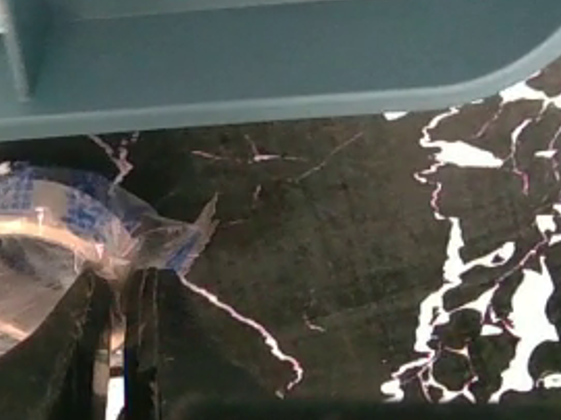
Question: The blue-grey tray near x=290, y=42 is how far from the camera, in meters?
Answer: About 0.119m

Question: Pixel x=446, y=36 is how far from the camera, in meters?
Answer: About 0.119m

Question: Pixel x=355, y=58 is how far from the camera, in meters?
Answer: About 0.115m

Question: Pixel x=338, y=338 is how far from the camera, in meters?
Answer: About 0.180m

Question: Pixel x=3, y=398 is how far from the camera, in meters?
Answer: About 0.081m

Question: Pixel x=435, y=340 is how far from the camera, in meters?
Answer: About 0.184m

